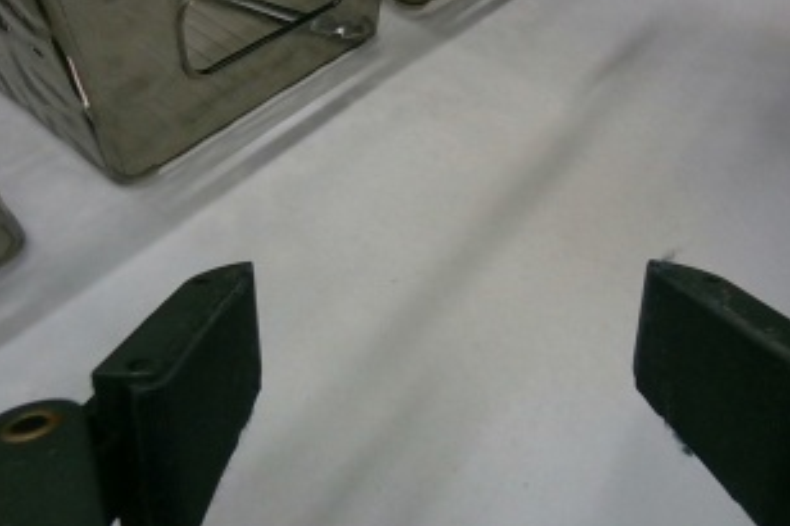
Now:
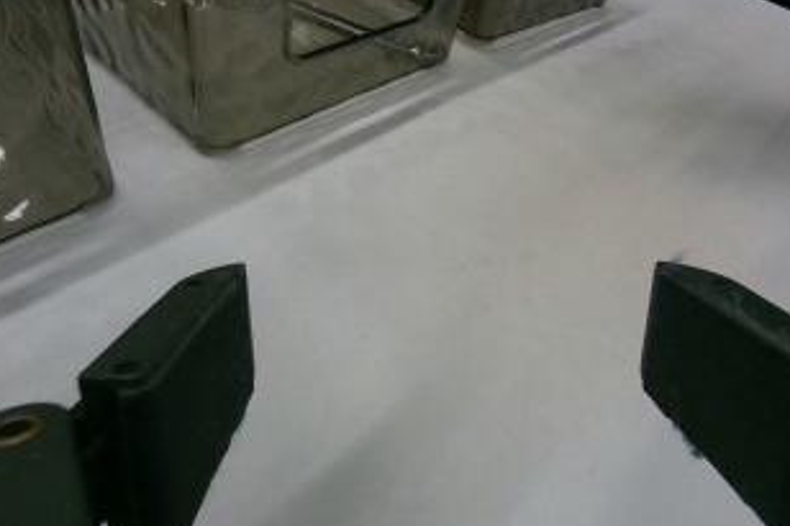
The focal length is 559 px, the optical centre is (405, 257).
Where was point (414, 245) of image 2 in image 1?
[345, 260]
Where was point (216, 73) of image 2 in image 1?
[112, 107]
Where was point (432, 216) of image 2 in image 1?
[363, 225]
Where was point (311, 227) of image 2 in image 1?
[238, 254]
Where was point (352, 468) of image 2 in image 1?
[290, 514]
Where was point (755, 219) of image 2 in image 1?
[698, 183]
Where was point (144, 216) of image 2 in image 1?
[61, 266]
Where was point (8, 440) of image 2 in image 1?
on the gripper
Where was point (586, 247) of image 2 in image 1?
[523, 240]
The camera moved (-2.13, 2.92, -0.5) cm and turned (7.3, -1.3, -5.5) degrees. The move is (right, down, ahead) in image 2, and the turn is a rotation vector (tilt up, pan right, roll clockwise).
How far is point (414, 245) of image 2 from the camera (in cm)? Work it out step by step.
Match in image 1: (345, 260)
Lens distortion: small
Corrected for the turn = (345, 260) rotated by (-7.3, 1.3, 5.5) degrees = (354, 326)
Disparity in y = 326 − 245 = 81 px
Pixels from centre = 326 − 257 = 69 px
Depth = (focal length × move down − pixels from centre × move ahead) / disparity = (559 × 2.92 − 69 × (-0.5)) / 81 = (1632.28 − (-34.5)) / 81 = 1666.78 / 81 = 20.6 cm
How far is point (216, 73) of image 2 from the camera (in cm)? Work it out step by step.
Match in image 1: (112, 107)
Lens distortion: small
Corrected for the turn = (112, 107) rotated by (-7.3, 1.3, 5.5) degrees = (148, 157)
Disparity in y = 157 − 73 = 84 px
Pixels from centre = 157 − 257 = -100 px
Depth = (focal length × move down − pixels from centre × move ahead) / disparity = (559 × 2.92 − (-100) × (-0.5)) / 84 = (1632.28 − 50) / 84 = 1582.28 / 84 = 18.8 cm
